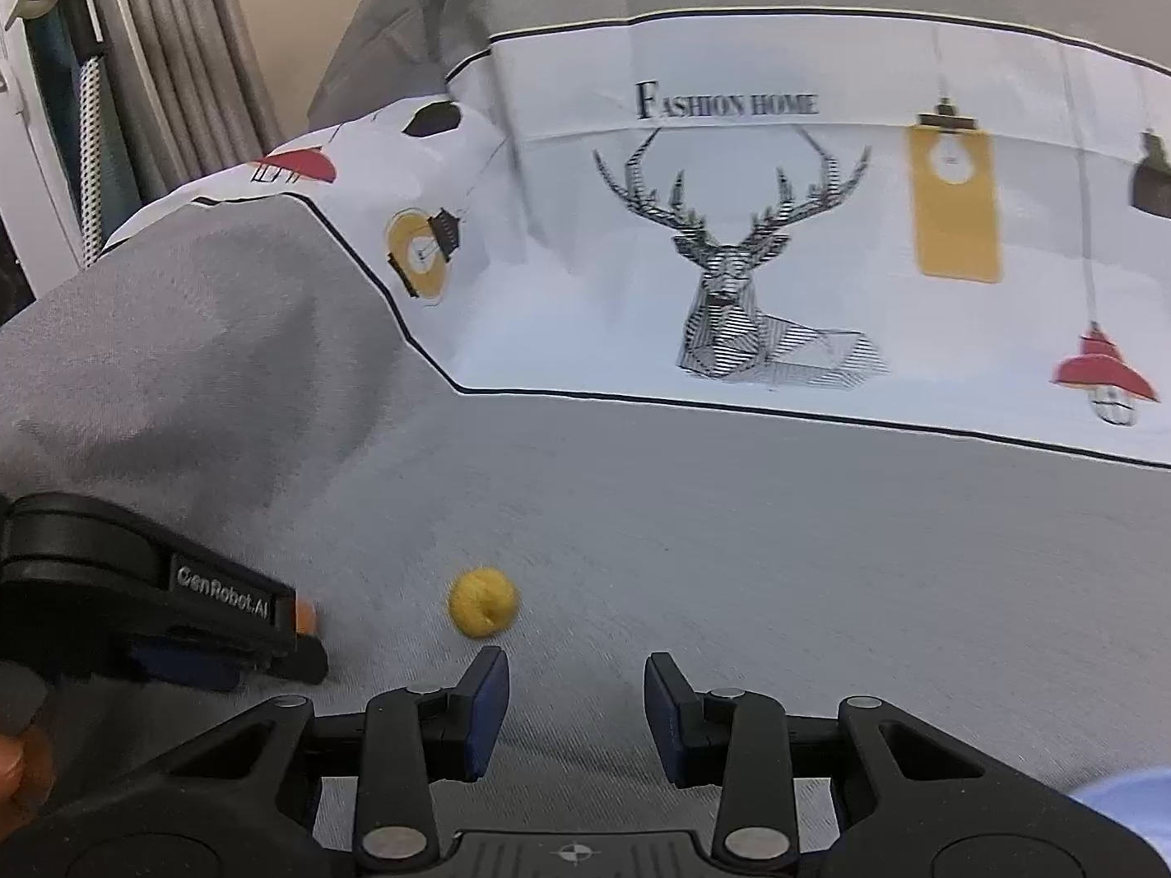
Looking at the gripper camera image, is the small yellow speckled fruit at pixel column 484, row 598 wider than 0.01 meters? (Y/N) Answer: Y
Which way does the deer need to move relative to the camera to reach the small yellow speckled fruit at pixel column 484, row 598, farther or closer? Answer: closer
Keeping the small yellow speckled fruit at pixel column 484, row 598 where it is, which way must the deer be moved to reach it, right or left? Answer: left
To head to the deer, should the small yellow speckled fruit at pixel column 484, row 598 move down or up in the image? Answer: up
